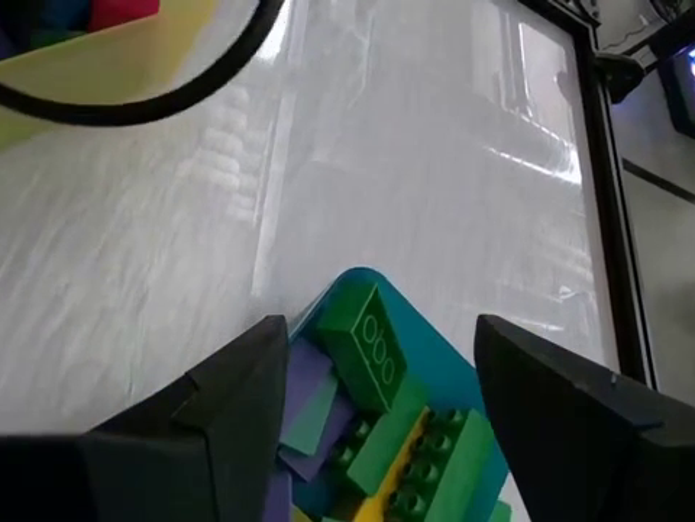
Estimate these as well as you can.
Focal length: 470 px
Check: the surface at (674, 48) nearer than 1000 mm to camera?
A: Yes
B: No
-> B
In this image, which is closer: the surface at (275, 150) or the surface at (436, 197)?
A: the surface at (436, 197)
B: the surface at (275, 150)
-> B
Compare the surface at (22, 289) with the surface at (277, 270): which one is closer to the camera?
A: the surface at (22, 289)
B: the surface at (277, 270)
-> A
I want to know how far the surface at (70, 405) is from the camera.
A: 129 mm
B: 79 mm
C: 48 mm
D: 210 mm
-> D
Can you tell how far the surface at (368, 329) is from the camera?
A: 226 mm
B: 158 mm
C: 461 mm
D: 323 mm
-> A
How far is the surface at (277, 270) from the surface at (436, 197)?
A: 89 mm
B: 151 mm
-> B
